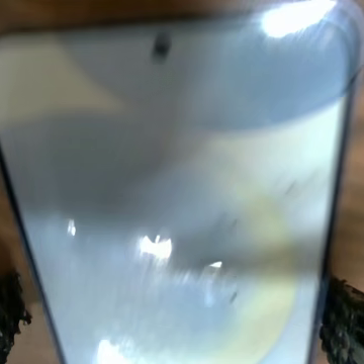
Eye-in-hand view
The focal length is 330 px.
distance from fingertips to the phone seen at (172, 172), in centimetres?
4

